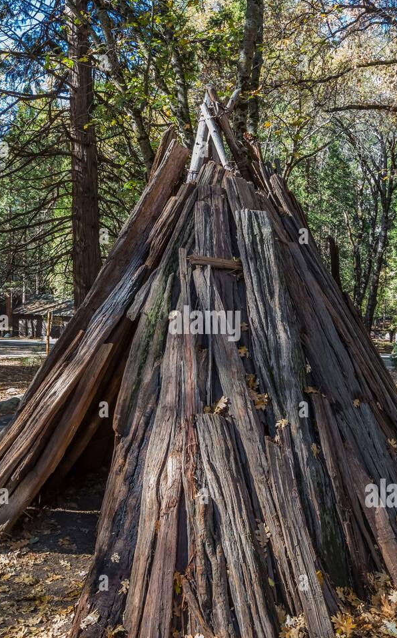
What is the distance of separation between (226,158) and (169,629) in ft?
12.9

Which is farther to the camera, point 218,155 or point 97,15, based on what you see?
point 97,15

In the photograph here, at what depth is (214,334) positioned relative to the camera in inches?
157

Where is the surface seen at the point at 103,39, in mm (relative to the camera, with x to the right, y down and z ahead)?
(-1653, -4847, 9915)

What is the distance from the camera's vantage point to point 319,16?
1006 cm

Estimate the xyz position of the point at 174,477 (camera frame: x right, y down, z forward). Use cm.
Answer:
(-15, 102, 347)

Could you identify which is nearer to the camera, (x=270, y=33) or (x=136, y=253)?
(x=136, y=253)

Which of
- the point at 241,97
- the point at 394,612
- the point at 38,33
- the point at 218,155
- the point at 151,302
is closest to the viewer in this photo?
the point at 394,612

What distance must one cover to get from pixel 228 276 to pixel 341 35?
27.2 ft

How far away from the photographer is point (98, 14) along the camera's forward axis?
8.33 metres

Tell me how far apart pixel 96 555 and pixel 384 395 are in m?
2.66

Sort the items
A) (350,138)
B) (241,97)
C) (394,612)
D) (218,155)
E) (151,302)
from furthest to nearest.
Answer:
(350,138) > (241,97) > (218,155) > (151,302) > (394,612)

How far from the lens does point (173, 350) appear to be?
13.1 feet

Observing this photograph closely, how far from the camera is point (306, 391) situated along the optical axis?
3894mm

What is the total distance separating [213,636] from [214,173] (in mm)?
3557

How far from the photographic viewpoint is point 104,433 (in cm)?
582

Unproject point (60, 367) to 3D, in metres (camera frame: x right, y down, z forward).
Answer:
(-1.24, 0.43, 4.90)

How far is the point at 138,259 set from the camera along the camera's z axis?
488 cm

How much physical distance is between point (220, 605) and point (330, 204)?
28.3 metres

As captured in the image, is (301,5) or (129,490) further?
(301,5)

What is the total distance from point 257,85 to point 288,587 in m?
7.97

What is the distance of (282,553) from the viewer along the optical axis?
3274mm

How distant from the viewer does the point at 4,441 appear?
4.85 metres
